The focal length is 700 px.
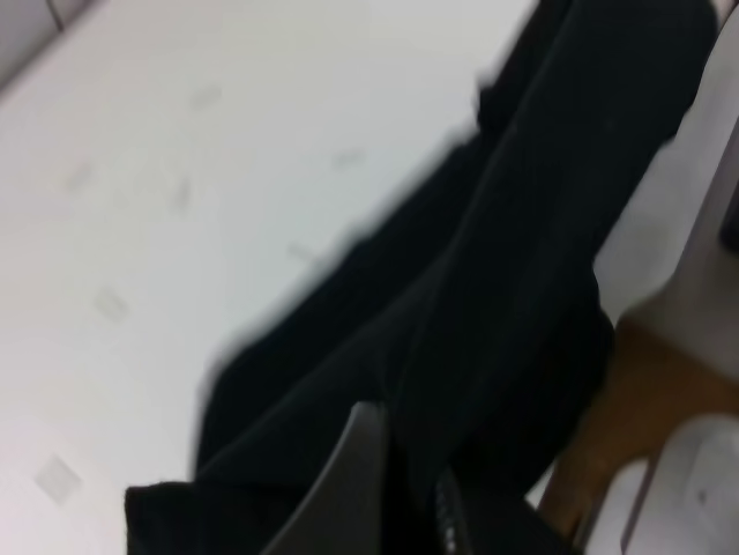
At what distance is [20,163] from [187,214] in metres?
0.156

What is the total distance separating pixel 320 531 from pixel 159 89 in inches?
25.07

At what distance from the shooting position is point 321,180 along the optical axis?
2.005 feet

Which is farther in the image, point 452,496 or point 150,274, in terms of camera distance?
point 150,274

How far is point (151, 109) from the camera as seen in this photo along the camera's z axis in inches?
25.29

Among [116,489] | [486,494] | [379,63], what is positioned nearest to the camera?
[486,494]

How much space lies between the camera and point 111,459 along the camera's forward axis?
0.499 metres

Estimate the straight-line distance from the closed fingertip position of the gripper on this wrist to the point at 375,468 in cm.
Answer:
2.7

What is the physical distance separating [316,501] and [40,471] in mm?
475

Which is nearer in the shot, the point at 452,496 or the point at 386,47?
the point at 452,496

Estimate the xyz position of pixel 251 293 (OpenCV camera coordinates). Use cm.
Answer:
(-10.0, 0.9, 56.0)

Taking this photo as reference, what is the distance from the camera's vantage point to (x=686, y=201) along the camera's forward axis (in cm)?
63.6

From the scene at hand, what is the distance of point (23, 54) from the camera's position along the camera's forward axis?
2.129ft

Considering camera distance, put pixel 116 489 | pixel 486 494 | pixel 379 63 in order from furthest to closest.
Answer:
pixel 379 63, pixel 116 489, pixel 486 494

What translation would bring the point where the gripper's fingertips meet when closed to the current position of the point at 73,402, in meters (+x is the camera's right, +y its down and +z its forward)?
(-0.225, 0.058, 0.393)

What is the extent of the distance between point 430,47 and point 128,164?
1.000 feet

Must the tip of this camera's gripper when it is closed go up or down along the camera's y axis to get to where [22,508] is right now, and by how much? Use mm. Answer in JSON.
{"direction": "down", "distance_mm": 124}

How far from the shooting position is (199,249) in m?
0.578

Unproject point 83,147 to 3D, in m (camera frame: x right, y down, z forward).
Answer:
(-0.257, -0.118, 0.621)

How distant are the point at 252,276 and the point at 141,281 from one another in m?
0.088

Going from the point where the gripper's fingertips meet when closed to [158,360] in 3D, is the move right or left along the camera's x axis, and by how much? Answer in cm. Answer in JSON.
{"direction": "left", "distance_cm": 16.8}

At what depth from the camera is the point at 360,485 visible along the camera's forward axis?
9.3 cm

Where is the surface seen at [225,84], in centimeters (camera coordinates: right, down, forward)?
(-14.0, -18.4, 65.8)

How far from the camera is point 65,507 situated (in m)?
0.484

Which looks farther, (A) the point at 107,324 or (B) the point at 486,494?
(A) the point at 107,324

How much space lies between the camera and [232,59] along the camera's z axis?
673mm
